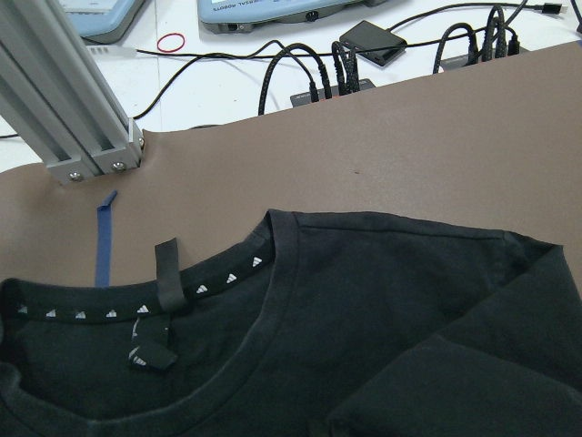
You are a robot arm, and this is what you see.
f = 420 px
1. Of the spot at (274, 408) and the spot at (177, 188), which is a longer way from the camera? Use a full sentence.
In this photo, of the spot at (274, 408) and the spot at (177, 188), the more distant one is the spot at (177, 188).
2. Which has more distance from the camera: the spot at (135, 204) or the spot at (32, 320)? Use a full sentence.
As for the spot at (32, 320) and the spot at (135, 204), the farther away is the spot at (135, 204).
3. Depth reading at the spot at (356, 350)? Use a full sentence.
From where the picture was taken, the spot at (356, 350) is about 23 cm away.
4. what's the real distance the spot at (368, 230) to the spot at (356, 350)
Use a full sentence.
From the spot at (368, 230) to the spot at (356, 350) it is 8 cm.
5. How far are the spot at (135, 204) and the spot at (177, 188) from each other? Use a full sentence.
Going straight from the spot at (135, 204) to the spot at (177, 188) covers 3 cm.
